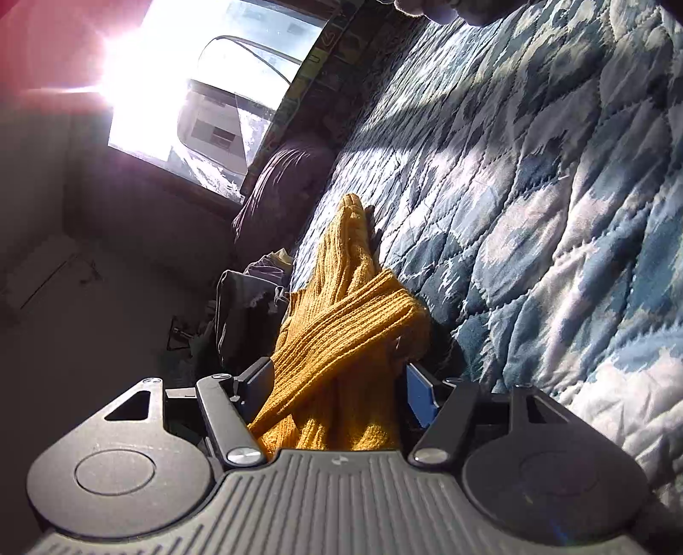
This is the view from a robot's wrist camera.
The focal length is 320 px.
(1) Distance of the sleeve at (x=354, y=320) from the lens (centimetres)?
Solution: 16.5
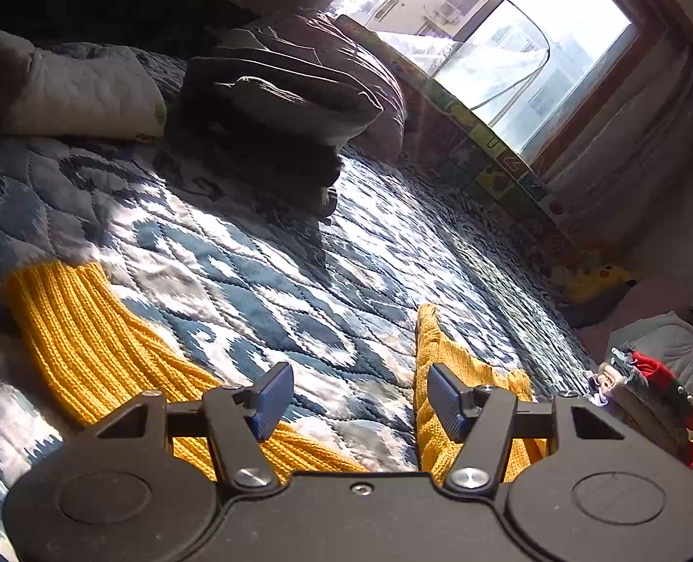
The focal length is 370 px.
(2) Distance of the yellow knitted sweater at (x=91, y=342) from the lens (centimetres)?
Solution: 13.4
